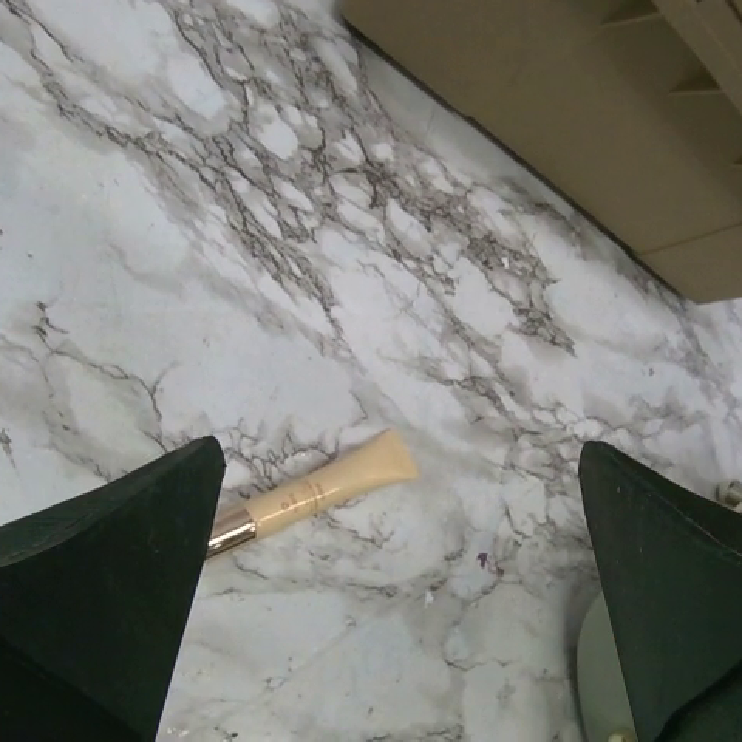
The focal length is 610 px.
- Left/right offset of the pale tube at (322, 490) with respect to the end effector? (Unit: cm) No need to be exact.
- 4 cm to the left.
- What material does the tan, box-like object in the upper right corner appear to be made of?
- It appears to be plastic.
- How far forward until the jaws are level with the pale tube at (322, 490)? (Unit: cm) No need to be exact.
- I'd say 6 cm.
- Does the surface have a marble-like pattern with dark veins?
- Yes, it does.
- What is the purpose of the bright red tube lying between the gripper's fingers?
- The tube is pale yellow-beige, not red.
